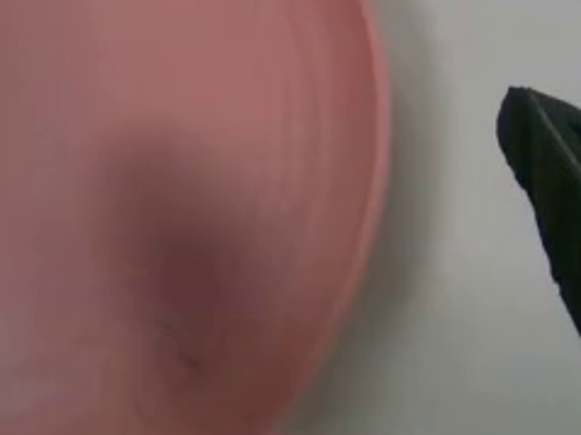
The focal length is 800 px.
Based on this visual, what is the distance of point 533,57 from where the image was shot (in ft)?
0.626

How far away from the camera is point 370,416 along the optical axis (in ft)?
0.571

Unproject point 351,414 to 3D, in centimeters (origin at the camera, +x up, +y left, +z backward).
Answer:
(-4.0, -1.1, -17.4)

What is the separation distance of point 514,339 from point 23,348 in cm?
10.4

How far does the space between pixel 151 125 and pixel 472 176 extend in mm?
72

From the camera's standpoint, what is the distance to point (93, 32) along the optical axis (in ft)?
0.616

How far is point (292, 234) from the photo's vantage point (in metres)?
0.179

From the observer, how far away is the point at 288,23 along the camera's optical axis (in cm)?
19.0

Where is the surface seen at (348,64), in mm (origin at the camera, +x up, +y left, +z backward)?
(34, -12, -181)

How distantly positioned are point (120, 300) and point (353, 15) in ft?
0.267

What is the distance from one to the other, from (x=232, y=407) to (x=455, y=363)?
4.7cm

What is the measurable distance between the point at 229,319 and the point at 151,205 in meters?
0.031

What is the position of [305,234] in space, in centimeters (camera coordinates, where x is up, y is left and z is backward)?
(-0.3, -0.2, -17.8)

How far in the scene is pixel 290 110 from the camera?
18.6 cm

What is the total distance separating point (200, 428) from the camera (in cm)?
17.0

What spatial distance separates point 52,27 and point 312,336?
0.096m

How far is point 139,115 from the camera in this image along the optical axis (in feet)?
0.604

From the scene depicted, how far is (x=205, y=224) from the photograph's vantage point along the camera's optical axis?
18.0cm
